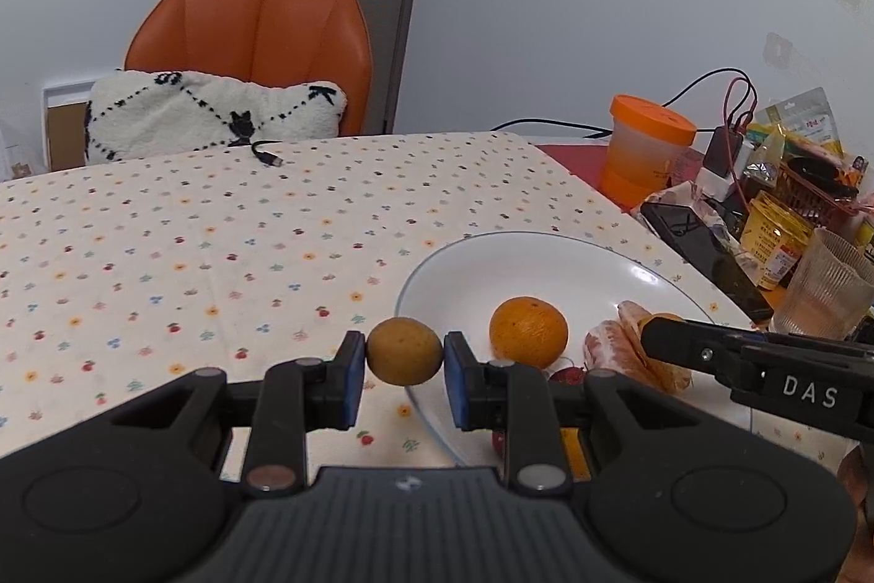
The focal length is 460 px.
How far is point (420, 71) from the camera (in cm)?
167.8
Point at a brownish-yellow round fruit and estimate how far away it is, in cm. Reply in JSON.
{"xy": [403, 349], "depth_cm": 15.0}
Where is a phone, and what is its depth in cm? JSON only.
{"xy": [678, 226], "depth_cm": 40.5}
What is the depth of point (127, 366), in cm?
20.5
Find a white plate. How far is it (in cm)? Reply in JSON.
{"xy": [458, 288], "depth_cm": 26.6}
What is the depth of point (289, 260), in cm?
30.5
